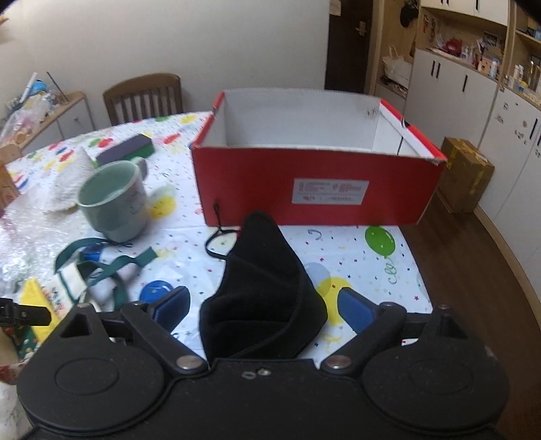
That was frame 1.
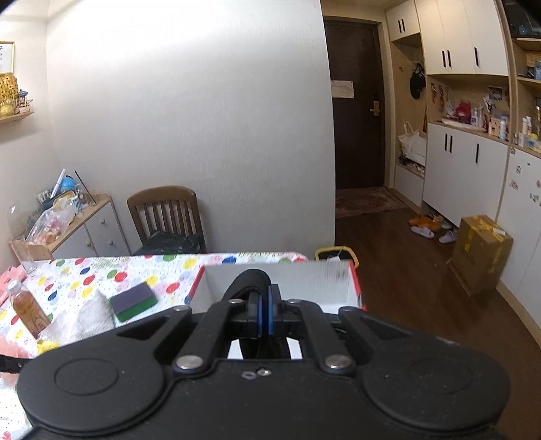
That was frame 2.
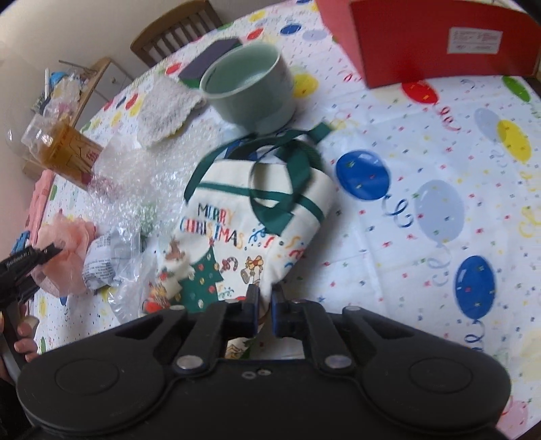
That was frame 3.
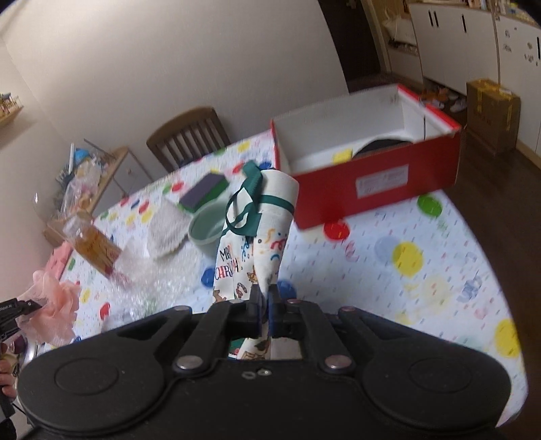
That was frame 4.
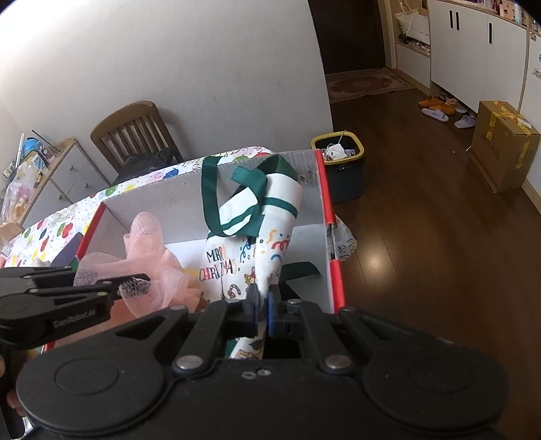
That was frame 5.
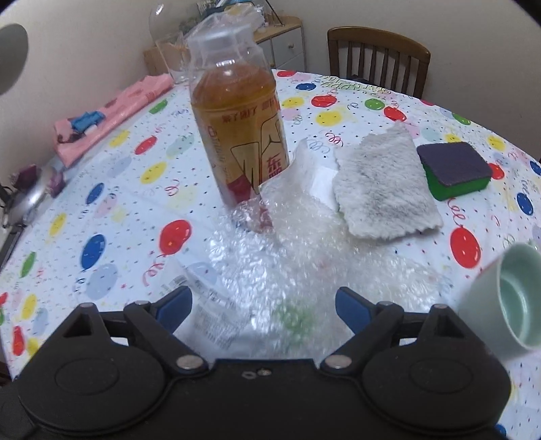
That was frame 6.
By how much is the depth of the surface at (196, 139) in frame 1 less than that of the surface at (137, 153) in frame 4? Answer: 1.062 metres.
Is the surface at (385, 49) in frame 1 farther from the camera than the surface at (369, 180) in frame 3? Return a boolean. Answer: True
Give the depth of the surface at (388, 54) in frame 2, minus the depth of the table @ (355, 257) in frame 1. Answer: 1.764 metres.
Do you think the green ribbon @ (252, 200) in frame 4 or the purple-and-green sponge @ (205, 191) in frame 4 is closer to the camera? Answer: The green ribbon.
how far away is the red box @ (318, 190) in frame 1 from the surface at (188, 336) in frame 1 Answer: 0.190 metres.
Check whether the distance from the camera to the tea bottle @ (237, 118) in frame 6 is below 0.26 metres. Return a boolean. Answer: True
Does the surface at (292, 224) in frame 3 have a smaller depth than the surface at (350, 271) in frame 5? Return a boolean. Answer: True
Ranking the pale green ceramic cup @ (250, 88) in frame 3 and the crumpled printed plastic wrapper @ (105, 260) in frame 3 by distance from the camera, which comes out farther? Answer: The crumpled printed plastic wrapper.
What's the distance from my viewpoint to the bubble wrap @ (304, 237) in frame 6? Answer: 0.232 metres.
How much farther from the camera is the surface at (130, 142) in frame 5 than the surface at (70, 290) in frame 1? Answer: 0.874 metres.
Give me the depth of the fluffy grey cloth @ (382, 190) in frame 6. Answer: 0.222 metres.
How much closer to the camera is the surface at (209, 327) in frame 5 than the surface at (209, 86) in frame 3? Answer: 0.149 metres.
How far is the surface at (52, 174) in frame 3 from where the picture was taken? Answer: 0.576 metres.
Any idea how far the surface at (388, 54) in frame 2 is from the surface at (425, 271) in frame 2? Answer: 2.306 metres.
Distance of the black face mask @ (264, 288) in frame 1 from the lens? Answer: 0.225 metres.
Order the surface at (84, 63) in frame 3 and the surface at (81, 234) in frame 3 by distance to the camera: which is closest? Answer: The surface at (81, 234) in frame 3.
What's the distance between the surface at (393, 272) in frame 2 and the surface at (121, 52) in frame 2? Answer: 2.164 metres.
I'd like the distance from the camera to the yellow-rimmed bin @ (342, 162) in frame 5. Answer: 1.039 metres.
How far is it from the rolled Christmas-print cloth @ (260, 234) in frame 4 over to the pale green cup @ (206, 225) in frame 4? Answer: 0.284 metres.
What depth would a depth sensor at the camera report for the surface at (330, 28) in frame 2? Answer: 2.043 metres.
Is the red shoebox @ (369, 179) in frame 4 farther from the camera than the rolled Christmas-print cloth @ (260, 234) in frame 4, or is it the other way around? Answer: The red shoebox.
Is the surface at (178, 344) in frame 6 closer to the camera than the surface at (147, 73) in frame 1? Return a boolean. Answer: True
